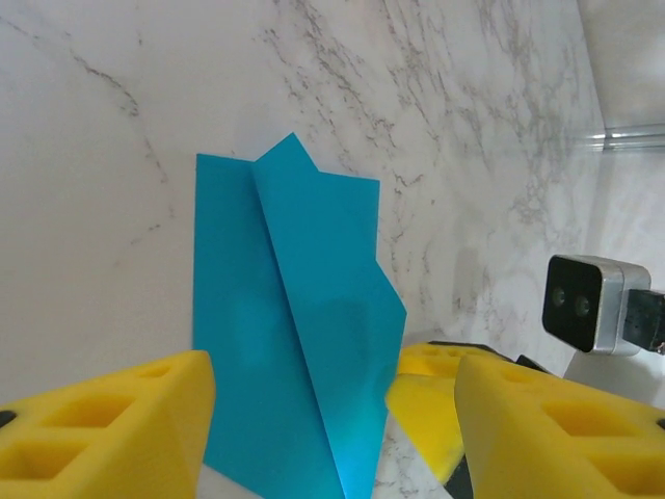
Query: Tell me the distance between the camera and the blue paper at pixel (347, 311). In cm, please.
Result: 17.2 cm
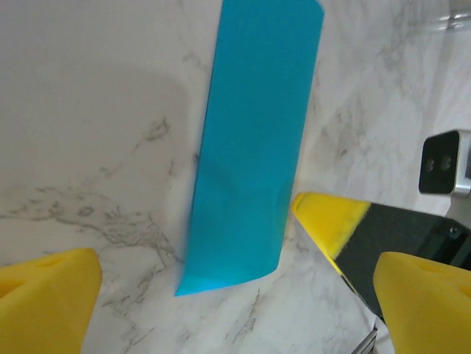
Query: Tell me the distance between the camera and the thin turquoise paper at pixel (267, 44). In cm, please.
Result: 17.3 cm
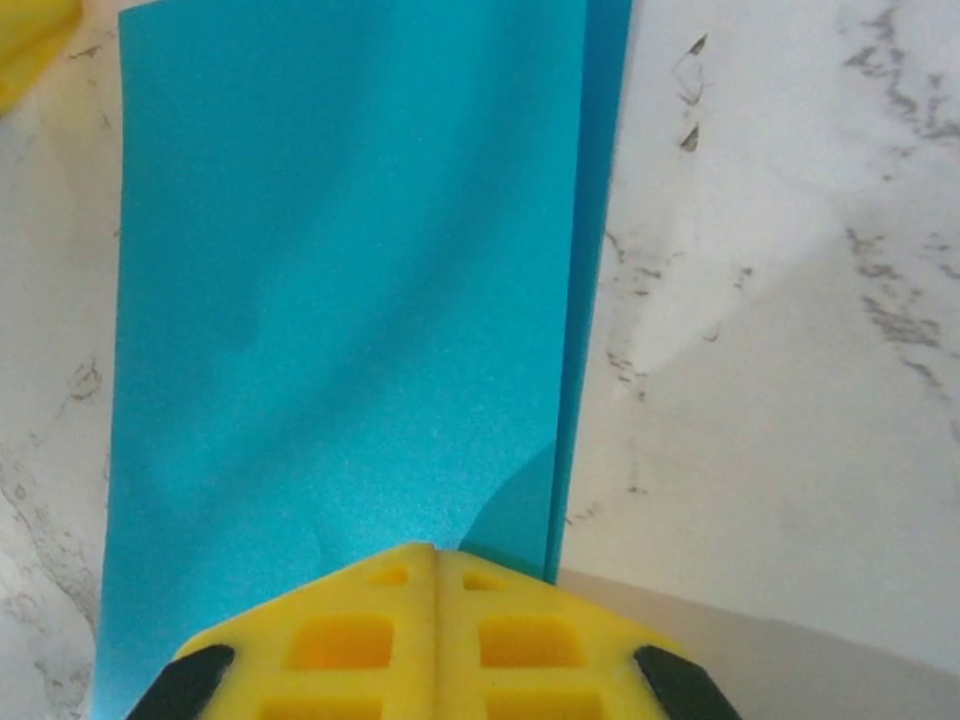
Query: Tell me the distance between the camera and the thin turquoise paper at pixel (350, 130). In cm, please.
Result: 8.6 cm
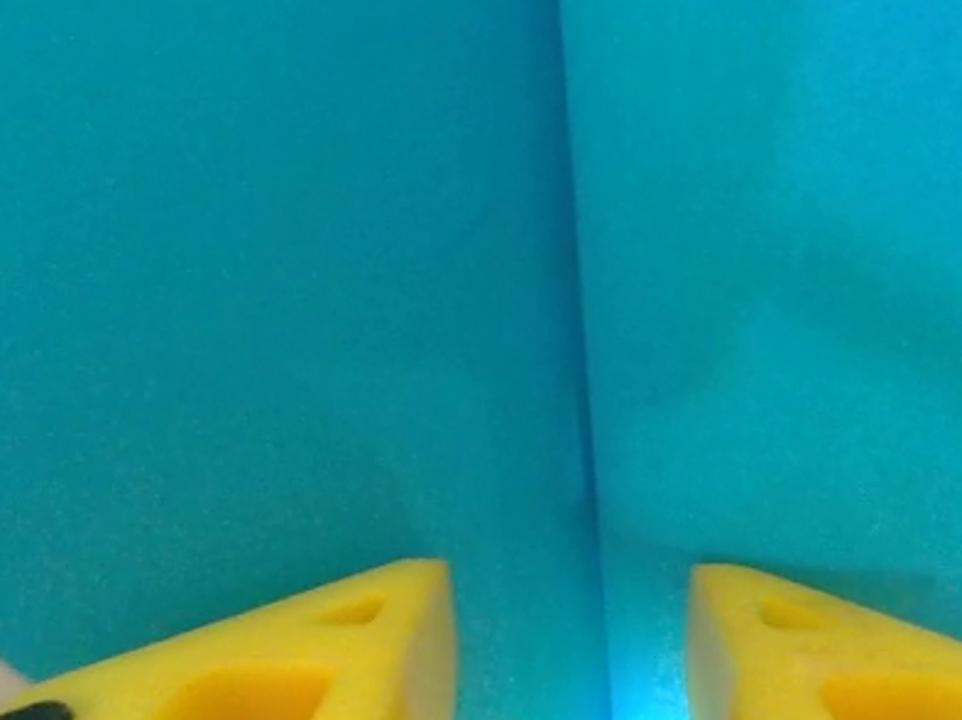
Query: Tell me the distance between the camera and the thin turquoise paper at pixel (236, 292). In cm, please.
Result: 7.9 cm
